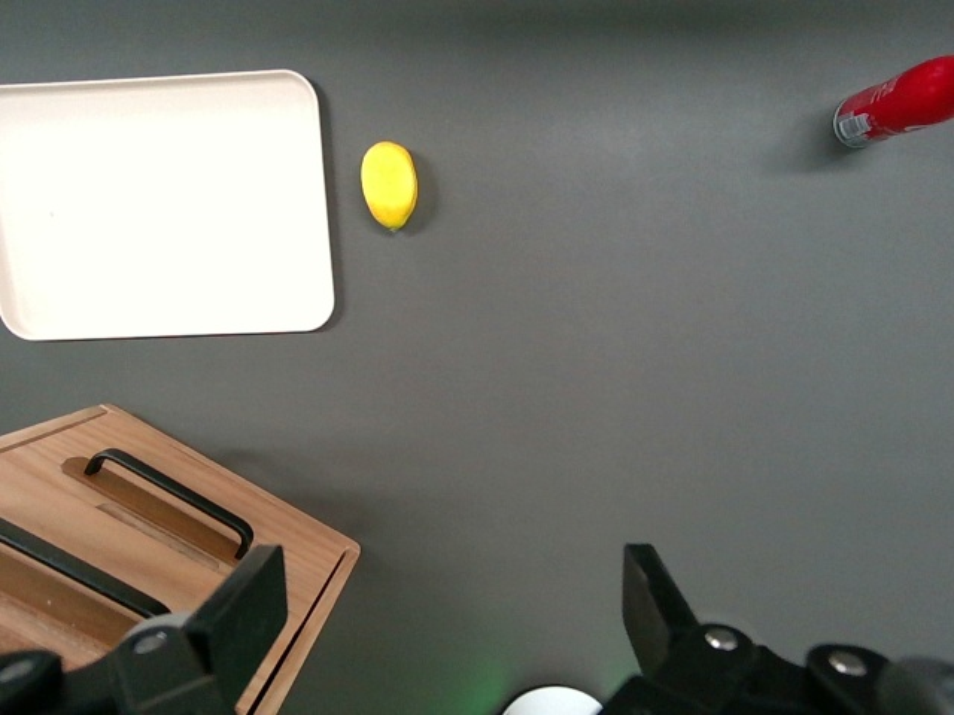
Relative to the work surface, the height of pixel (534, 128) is 0 centimeters.
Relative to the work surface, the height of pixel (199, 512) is 9 centimeters.
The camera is 62 centimeters above the work surface.
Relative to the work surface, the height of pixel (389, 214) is 3 centimeters.
